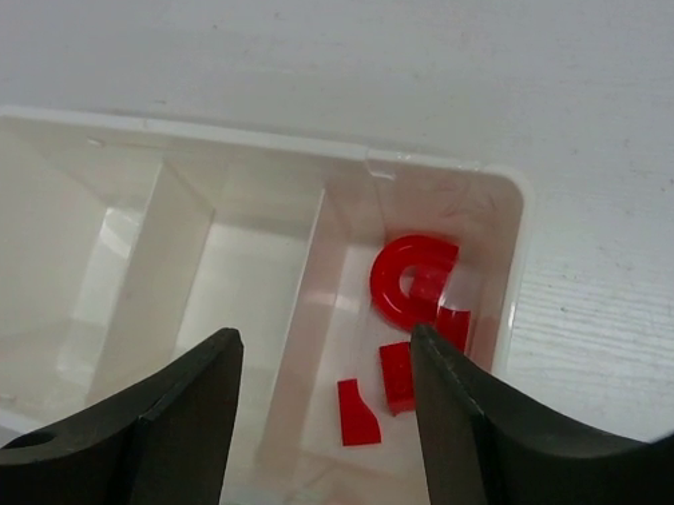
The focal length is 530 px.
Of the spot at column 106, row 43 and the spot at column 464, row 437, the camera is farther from the spot at column 106, row 43.
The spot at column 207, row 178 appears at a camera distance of 27 cm.
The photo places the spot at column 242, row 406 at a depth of 29 cm.
